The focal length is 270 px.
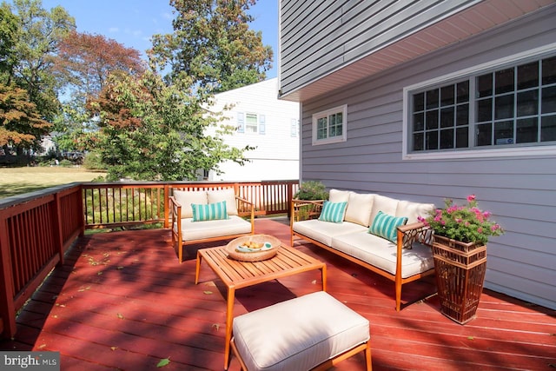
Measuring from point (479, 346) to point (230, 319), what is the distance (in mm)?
1780

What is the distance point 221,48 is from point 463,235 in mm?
21124

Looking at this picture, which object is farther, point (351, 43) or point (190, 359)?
point (351, 43)

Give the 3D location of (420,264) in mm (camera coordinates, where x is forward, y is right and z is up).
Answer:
(2504, 1335, -743)

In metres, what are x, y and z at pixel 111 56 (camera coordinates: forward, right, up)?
(20.20, -12.62, 9.75)

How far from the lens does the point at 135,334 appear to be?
205 cm

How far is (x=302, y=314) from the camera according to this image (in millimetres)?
1596

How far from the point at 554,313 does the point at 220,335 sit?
9.46 feet

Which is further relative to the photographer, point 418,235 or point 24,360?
point 418,235

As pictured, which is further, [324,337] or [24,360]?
[24,360]

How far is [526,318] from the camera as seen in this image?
2.26 metres

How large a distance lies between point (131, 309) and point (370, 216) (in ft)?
9.40

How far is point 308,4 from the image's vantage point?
4.54 m

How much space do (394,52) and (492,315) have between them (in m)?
2.99

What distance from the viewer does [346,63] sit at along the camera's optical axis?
374 centimetres

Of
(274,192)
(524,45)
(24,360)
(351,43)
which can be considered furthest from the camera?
(274,192)

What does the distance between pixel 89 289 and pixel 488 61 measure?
479 cm

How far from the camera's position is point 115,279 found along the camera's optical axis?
9.96 ft

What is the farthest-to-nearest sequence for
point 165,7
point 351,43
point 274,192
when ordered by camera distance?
1. point 165,7
2. point 274,192
3. point 351,43

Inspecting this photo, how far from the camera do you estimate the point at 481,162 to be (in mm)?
2871

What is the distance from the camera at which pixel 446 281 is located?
2250 mm

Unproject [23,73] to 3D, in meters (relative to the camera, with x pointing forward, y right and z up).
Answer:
(20.17, -19.24, 8.48)

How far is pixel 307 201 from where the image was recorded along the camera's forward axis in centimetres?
432
